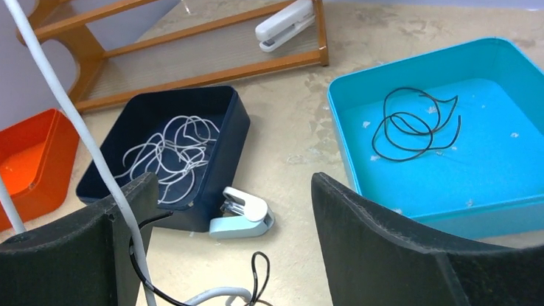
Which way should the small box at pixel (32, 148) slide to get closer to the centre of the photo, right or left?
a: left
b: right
b

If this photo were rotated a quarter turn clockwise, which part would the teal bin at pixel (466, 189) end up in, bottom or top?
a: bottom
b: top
a

